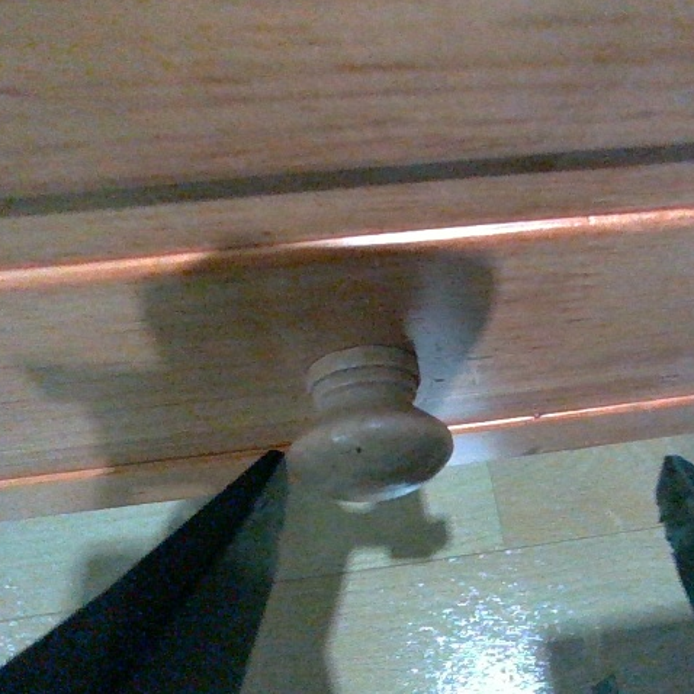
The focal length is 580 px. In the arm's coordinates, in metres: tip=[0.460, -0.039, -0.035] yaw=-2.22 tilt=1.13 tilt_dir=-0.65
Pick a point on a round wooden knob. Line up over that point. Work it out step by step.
Round wooden knob: at (372, 433)
Going straight down, the gripper lands at: (413, 675)
Error right in the image ≈ -0.016 m
Error up in the image ≈ -0.004 m
Image right, in the arm's axes = (cos(yaw), sin(yaw)) = (cos(-2.22), sin(-2.22)) = (-0.605, -0.797)
Image up, in the arm's axes = (-sin(yaw), cos(yaw)) = (0.797, -0.605)
Move = error right · image right + error up · image up = -0.016 · (-0.605, -0.797) + (-0.004) · (0.797, -0.605) = (0.006, 0.015) m
New position = tip + move = (0.460, -0.039) + (0.006, 0.015) = (0.466, -0.024) m
Distance to move = √(0.006² + 0.015²) = 0.016 m
Lined up to begin with (within 0.02 m)? 0.016 < 0.02, so yes
